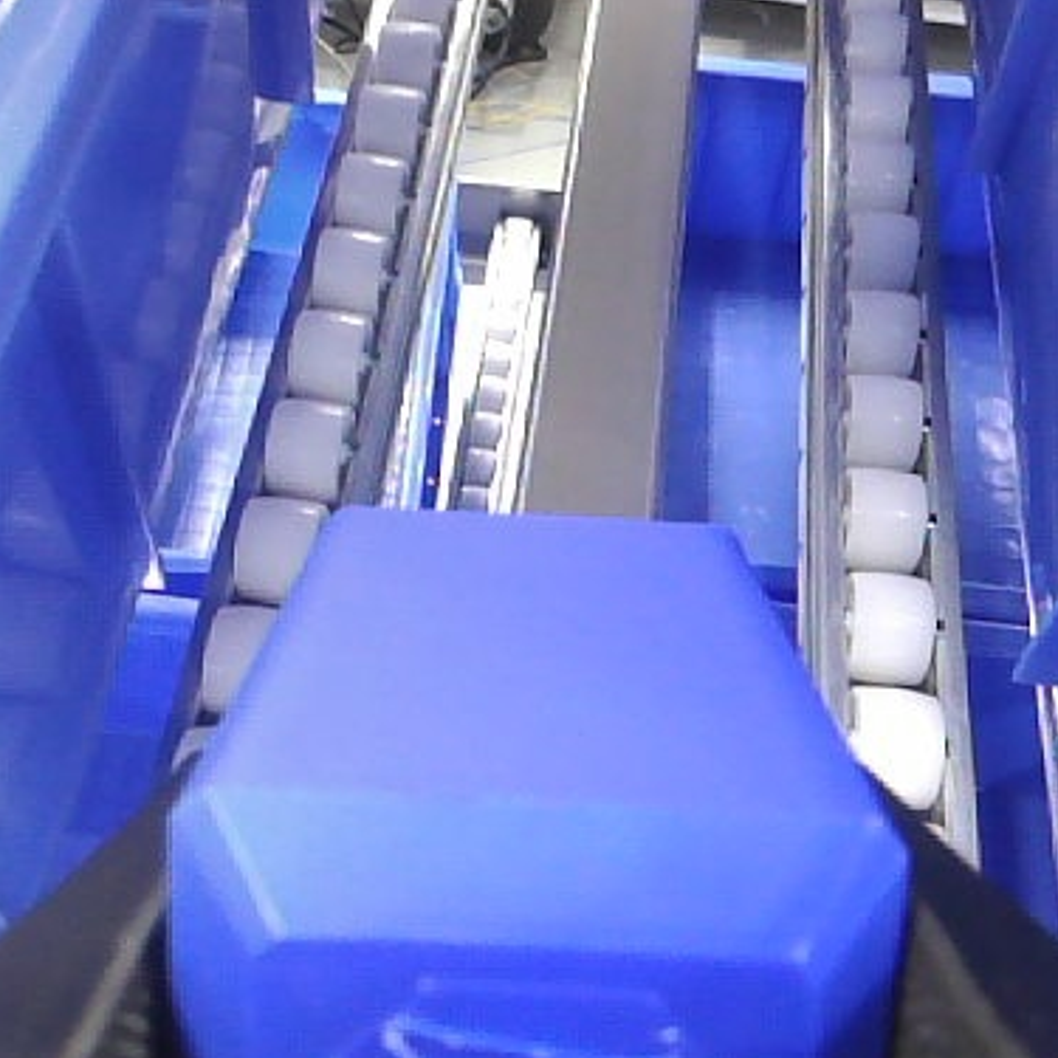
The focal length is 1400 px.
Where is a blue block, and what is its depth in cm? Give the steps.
Location: (537, 853)
Edge pixels: (173, 870), (904, 870)
Span in pixels = 904 − 173 = 731 px
Real span ≈ 4.4 cm
Depth = focal length × real span / span in pixels = 1400 × 4.4 / 731 = 8.4 cm
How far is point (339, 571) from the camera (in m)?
0.127
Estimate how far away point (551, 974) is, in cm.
7.7
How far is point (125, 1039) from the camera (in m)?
0.078
